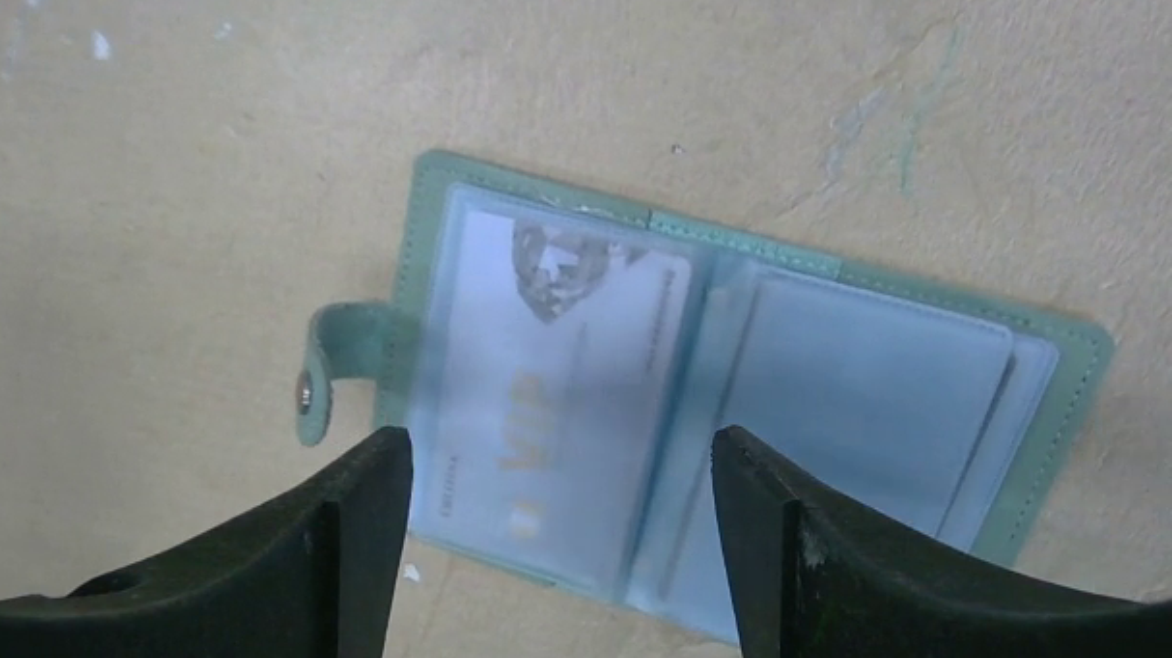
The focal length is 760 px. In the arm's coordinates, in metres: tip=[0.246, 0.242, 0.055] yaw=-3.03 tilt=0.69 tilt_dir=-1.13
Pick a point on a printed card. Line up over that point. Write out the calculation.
Printed card: pixel (545, 375)
Spot straight below the gripper: (600, 396)
Error right in the picture ≈ -0.014 m
Error up in the picture ≈ 0.005 m
Picture right, in the arm's axes = (cos(yaw), sin(yaw)) = (cos(-3.03), sin(-3.03)) = (-0.994, -0.111)
Picture up, in the arm's axes = (-sin(yaw), cos(yaw)) = (0.111, -0.994)
Move = error right × picture right + error up × picture up = -0.014 × (-0.994, -0.111) + 0.005 × (0.111, -0.994) = (0.014, -0.003) m
Goal = tip + move = (0.246, 0.242) + (0.014, -0.003) = (0.260, 0.239) m
Length of the move = √(0.014² + (-0.003)²) = 0.014 m
Lined up to begin with (within 0.02 m)? 0.014 < 0.02, so yes
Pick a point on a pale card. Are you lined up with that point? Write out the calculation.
Pale card: pixel (864, 400)
Spot straight below the gripper: (600, 396)
Error right in the picture ≈ 0.059 m
Error up in the picture ≈ 0.003 m
Picture right, in the arm's axes = (cos(yaw), sin(yaw)) = (cos(-3.03), sin(-3.03)) = (-0.994, -0.111)
Picture up, in the arm's axes = (-sin(yaw), cos(yaw)) = (0.111, -0.994)
Move = error right × picture right + error up × picture up = 0.059 × (-0.994, -0.111) + 0.003 × (0.111, -0.994) = (-0.058, -0.010) m
Goal = tip + move = (0.246, 0.242) + (-0.058, -0.010) = (0.188, 0.232) m
Length of the move = √((-0.058)² + (-0.010)²) = 0.059 m
Lined up (within 0.02 m)? 0.059 ≥ 0.02, so no
